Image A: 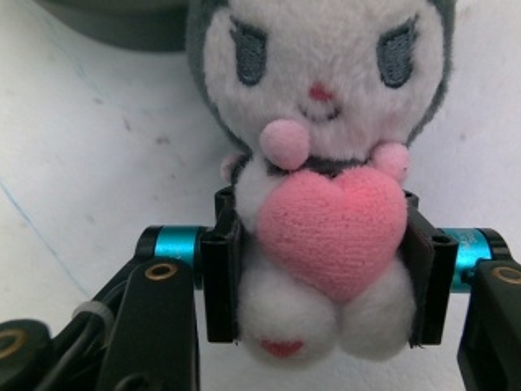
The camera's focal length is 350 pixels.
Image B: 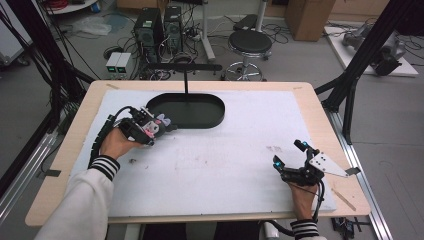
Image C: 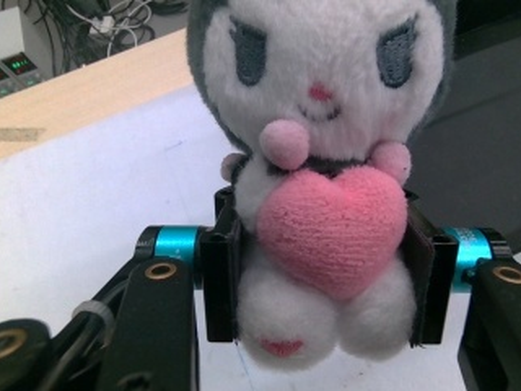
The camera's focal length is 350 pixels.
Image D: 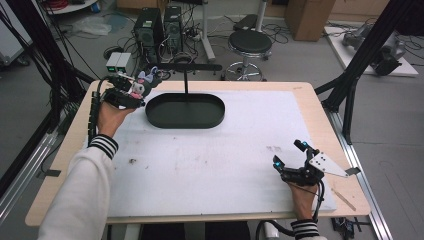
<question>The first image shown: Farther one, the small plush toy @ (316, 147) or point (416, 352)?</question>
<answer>Point (416, 352).</answer>
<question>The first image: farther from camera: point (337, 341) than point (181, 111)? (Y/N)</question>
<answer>N.</answer>
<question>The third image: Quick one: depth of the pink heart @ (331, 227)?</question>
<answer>Roughly 0.053 m.</answer>
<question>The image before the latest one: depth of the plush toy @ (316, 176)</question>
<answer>Roughly 0.057 m.</answer>
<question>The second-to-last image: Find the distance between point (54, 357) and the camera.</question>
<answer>Roughly 0.058 m.</answer>
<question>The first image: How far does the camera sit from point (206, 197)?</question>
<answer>Roughly 0.134 m.</answer>
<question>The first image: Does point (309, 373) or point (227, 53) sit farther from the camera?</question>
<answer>Point (309, 373).</answer>
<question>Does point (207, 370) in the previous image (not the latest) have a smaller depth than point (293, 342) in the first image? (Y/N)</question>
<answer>N.</answer>
